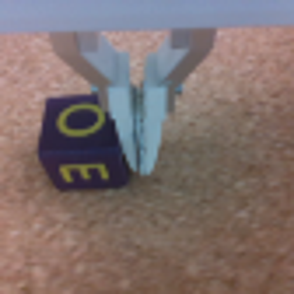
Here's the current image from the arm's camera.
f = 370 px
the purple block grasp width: 34 mm.
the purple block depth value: 157 mm.
